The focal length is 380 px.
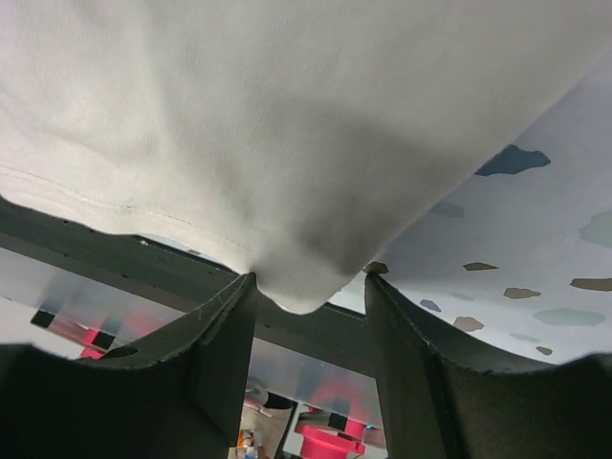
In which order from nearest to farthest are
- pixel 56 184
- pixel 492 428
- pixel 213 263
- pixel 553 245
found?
pixel 492 428
pixel 553 245
pixel 56 184
pixel 213 263

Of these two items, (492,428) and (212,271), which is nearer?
(492,428)

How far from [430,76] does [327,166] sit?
33 mm

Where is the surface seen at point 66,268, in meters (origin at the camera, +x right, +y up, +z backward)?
(-0.182, -0.024, -0.273)

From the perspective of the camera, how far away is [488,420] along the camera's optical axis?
0.171 feet

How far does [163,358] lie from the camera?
0.065m

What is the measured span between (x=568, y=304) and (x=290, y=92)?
11.2 cm

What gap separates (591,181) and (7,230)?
29.7 centimetres

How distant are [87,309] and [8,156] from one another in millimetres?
351

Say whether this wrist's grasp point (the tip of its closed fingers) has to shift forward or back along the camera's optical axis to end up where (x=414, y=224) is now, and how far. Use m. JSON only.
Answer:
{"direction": "back", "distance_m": 0.040}

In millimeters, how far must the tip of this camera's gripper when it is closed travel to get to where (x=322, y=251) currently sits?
29

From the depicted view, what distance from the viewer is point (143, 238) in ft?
0.613

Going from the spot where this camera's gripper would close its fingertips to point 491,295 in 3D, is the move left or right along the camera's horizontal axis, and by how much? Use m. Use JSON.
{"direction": "right", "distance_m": 0.064}

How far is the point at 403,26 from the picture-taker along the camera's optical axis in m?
0.060

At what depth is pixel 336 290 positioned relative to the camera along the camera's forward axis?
144 millimetres

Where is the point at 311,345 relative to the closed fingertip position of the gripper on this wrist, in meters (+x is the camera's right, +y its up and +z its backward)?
(0.000, -0.058, -0.108)

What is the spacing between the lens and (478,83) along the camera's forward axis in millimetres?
64

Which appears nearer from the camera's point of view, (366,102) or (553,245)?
(366,102)

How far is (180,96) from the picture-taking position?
88 millimetres

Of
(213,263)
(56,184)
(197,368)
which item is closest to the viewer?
(197,368)

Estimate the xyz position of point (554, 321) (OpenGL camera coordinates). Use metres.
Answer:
(0.088, -0.031, -0.136)

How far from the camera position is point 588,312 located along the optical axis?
0.123 meters

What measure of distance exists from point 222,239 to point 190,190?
27 millimetres

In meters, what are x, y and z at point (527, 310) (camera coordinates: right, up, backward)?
(0.077, -0.027, -0.134)

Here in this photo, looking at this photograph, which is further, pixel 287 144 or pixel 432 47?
pixel 287 144

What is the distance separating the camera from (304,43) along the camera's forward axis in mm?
67

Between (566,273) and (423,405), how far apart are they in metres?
0.068
